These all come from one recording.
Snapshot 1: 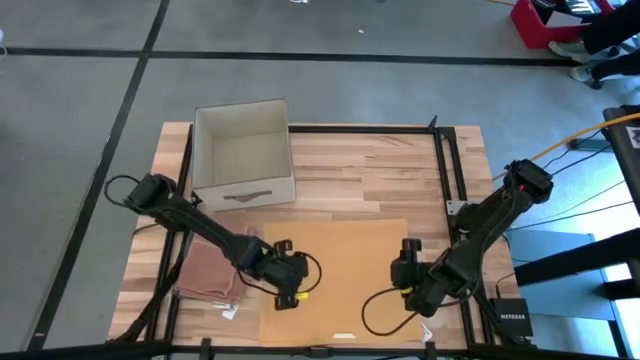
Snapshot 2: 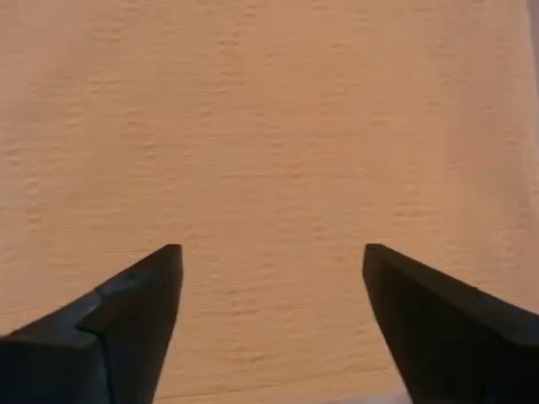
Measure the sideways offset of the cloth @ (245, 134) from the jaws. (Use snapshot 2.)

Left by 0.009 metres

